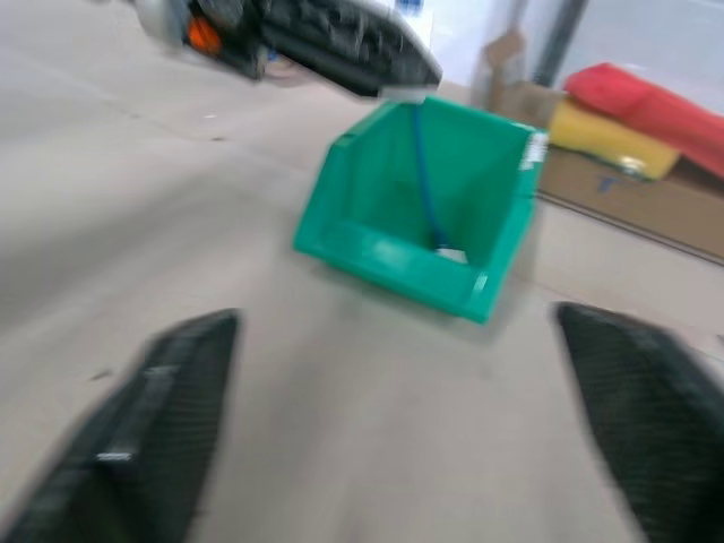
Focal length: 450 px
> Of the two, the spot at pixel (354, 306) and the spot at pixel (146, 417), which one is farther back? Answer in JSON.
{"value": "spot at pixel (354, 306)"}
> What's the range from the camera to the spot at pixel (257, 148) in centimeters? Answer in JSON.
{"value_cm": 39.1}
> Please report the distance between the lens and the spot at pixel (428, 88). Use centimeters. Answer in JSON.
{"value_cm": 19.4}
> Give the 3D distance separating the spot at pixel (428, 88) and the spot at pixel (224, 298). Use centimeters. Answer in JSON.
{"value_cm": 15.5}
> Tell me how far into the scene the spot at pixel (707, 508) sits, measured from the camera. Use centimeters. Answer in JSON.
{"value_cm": 6.2}
